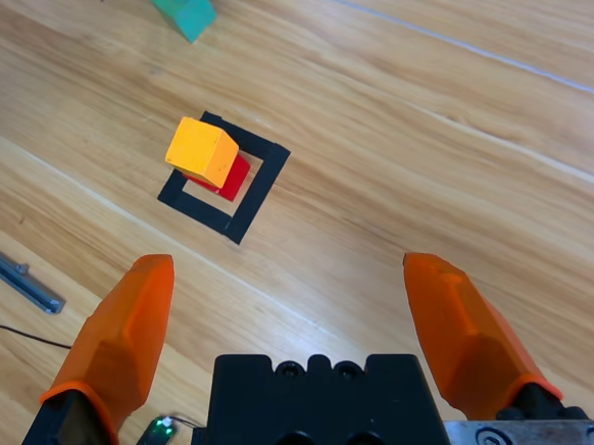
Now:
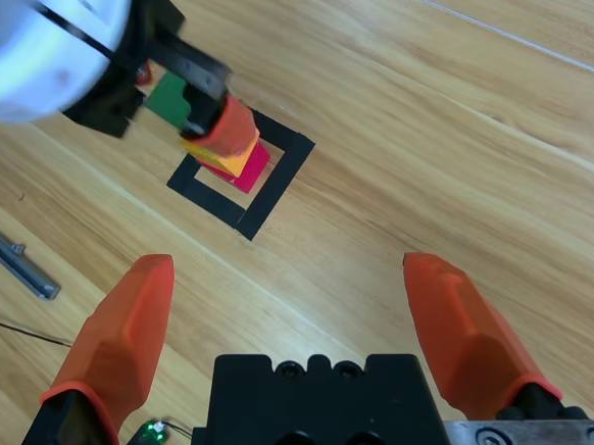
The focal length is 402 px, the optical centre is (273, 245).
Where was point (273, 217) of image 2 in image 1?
[257, 222]
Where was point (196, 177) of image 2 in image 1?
[184, 189]
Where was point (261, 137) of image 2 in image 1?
[241, 149]
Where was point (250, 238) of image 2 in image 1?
[238, 242]
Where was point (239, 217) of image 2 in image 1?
[226, 224]
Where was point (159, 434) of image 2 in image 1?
[168, 428]
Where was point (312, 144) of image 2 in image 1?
[288, 152]
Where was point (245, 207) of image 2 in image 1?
[231, 214]
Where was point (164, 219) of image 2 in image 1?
[158, 231]
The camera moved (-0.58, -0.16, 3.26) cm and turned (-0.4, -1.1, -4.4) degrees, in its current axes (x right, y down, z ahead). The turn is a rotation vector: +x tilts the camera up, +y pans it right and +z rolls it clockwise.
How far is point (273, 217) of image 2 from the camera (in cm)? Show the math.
Match in image 1: (257, 222)
Lens distortion: small
With the camera's turn undone = (257, 222) rotated by (0.4, 1.1, 4.4) degrees = (267, 218)
Parallax in x = 267 - 273 = -6 px, too small to triangulate
Depth ≈ 35.0 cm
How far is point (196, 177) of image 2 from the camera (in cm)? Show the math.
Match in image 1: (184, 189)
Lens distortion: small
With the camera's turn undone = (184, 189) rotated by (0.4, 1.1, 4.4) degrees = (197, 180)
Parallax in y = 180 - 177 = 3 px, too small to triangulate
Depth ≈ 37.2 cm
